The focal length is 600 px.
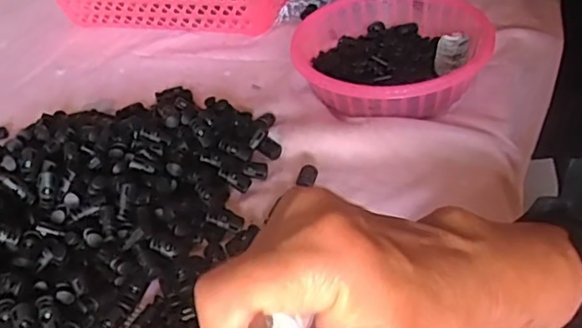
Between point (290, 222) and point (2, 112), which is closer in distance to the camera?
point (290, 222)

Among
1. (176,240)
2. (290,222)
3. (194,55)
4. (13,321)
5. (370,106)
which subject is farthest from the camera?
(194,55)

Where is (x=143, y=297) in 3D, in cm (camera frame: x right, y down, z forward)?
(-9.8, 8.8, 39.6)

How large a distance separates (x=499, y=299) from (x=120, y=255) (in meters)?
0.258

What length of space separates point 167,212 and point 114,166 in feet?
0.217

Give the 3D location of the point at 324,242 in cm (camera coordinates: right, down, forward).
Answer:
(1.1, 2.5, 19.5)

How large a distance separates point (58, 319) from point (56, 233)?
0.229 feet

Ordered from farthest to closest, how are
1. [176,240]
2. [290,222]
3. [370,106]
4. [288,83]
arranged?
[288,83], [370,106], [176,240], [290,222]

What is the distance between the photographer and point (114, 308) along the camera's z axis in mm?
385

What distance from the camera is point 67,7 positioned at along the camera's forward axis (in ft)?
2.198

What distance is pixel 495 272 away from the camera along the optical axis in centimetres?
24.7

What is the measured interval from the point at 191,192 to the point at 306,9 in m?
0.291

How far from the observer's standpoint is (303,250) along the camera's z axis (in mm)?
195

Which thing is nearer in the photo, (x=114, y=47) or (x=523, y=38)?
(x=523, y=38)

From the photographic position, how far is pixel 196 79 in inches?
23.04

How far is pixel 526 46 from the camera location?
56.8cm

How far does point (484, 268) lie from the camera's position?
24.6 cm

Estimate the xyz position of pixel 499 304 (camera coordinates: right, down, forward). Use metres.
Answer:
(0.084, 0.056, 0.244)

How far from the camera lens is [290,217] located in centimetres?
21.4

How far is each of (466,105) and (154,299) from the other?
11.64 inches

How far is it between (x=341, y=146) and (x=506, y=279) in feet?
0.796

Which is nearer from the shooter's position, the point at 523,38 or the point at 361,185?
the point at 361,185

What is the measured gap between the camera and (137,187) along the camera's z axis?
0.435 meters
